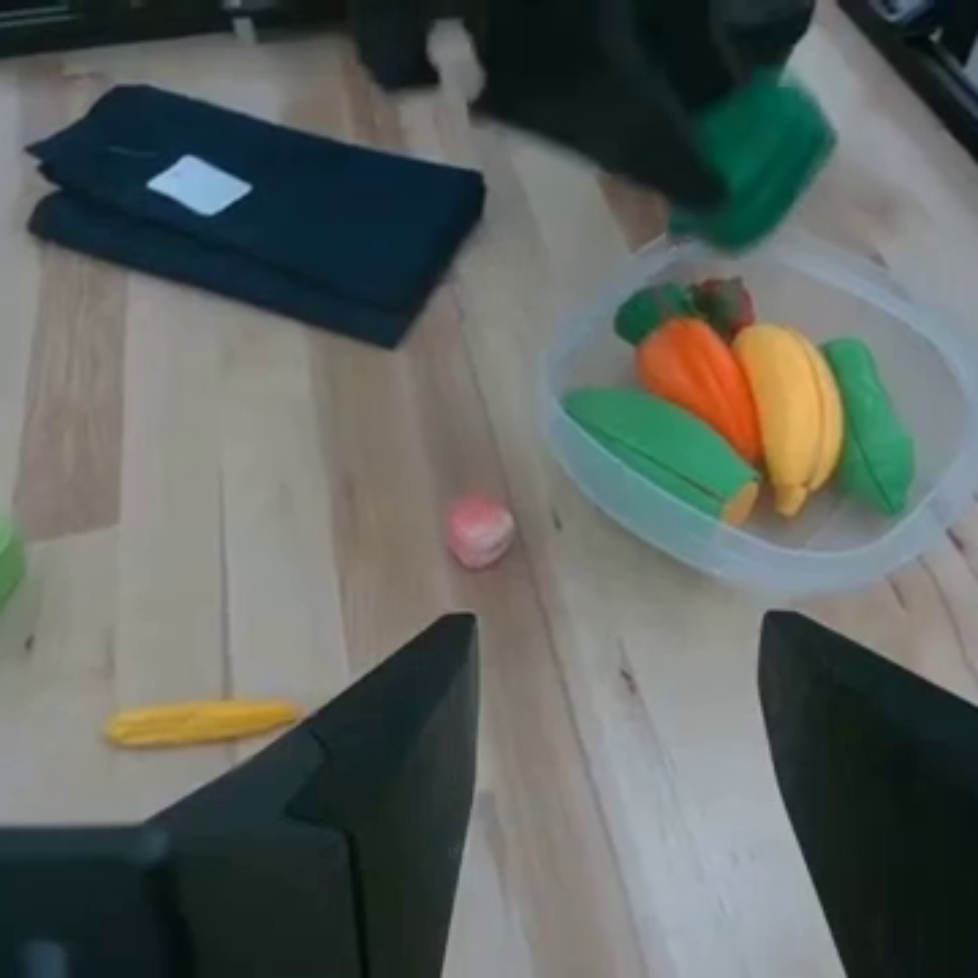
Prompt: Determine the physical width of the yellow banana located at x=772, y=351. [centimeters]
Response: About 3.4 cm

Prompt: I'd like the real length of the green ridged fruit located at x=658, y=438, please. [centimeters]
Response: About 8.2 cm

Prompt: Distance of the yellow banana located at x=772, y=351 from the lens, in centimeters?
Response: About 37.9 cm

